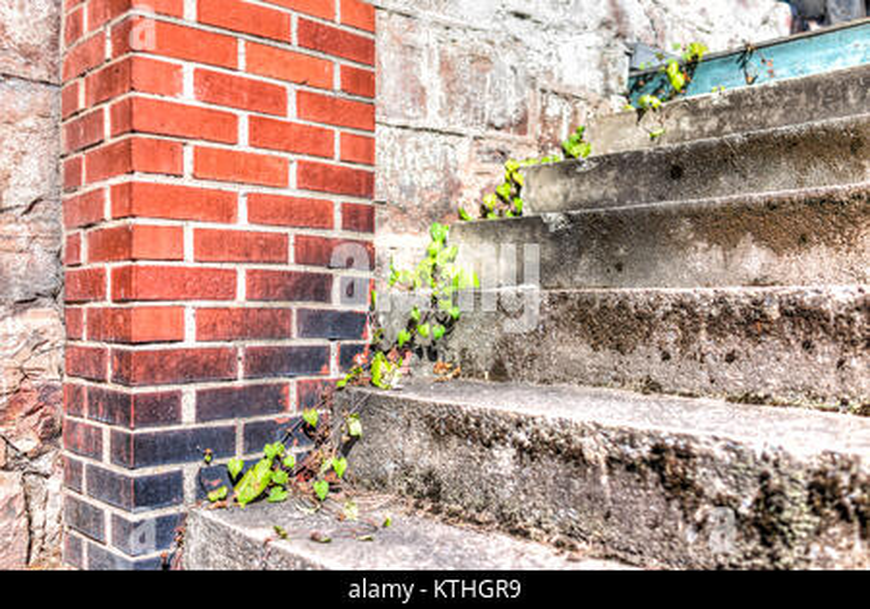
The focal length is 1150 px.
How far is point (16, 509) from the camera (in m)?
1.940
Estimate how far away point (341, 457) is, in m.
2.024
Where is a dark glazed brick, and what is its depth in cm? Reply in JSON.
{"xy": [173, 366], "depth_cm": 184.8}
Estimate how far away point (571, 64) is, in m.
2.683
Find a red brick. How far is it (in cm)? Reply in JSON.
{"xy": [173, 283], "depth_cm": 184.6}
